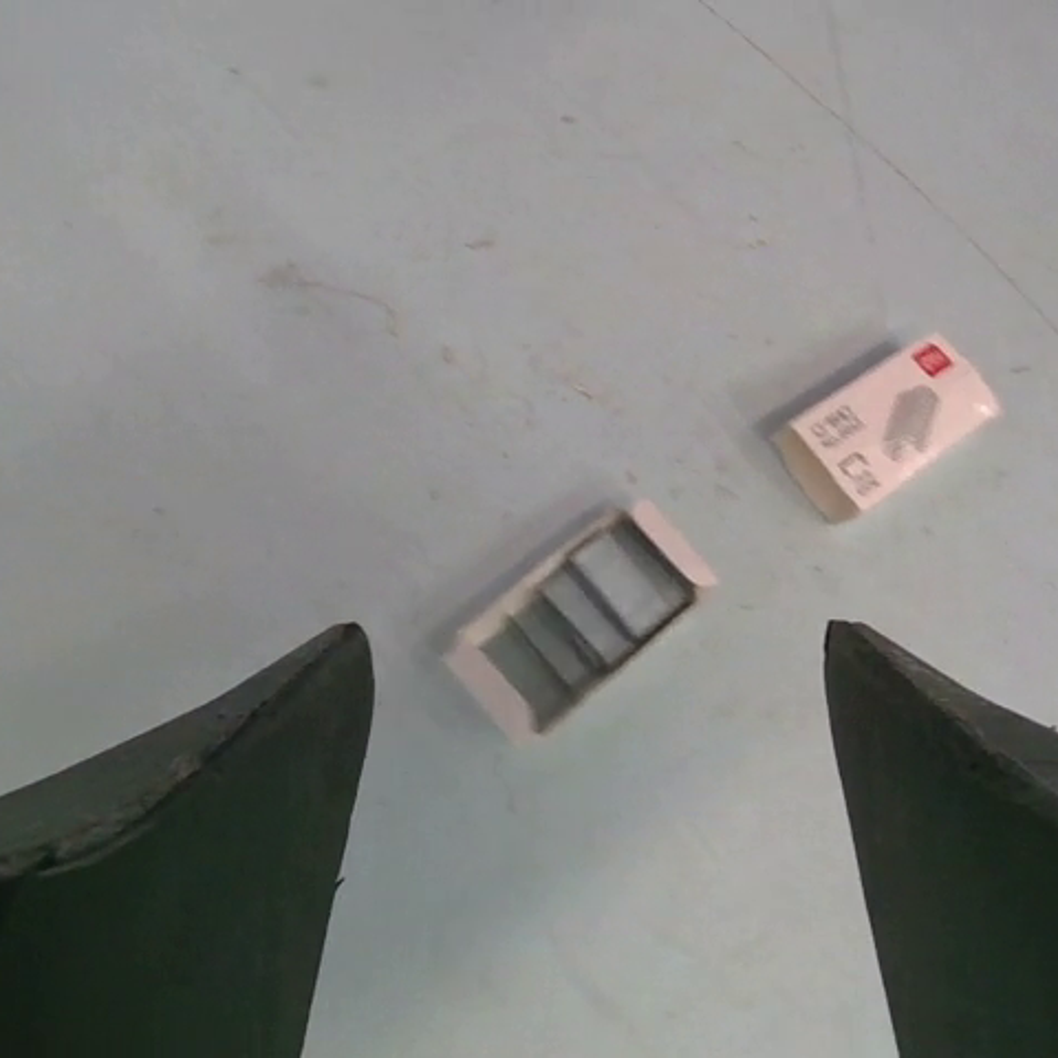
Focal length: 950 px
<question>Could you tell me how long the small box @ (915, 406) is in the real world?
a: 3.4 cm
b: 10.0 cm
c: 2.0 cm
d: 5.8 cm</question>
<answer>d</answer>
<question>I'm curious how wide the small box @ (915, 406) is.
a: 5.8 cm
b: 2.9 cm</question>
<answer>b</answer>
<question>What's the camera depth reading for the small box @ (915, 406)?
a: 25.4 cm
b: 14.4 cm</question>
<answer>a</answer>
